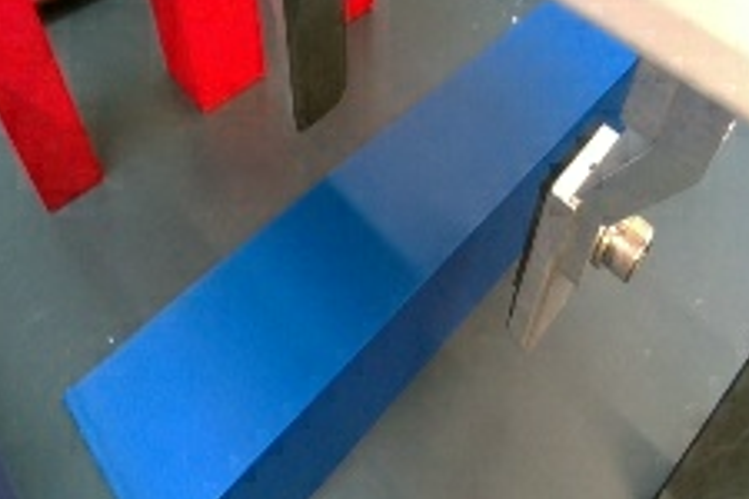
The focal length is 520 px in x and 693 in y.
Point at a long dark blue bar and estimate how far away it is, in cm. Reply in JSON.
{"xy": [234, 404], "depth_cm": 11.0}
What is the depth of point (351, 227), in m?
0.133
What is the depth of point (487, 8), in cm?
25.1
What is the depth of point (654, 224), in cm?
18.9
